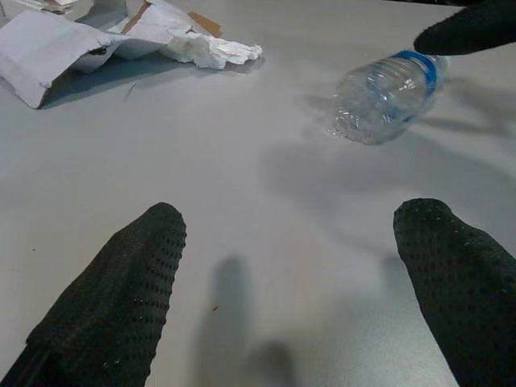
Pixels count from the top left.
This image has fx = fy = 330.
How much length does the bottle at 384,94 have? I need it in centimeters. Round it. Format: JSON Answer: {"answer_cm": 9}
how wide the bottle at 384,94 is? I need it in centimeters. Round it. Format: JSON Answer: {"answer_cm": 6}
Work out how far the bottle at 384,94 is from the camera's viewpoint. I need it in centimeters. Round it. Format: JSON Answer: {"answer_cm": 23}
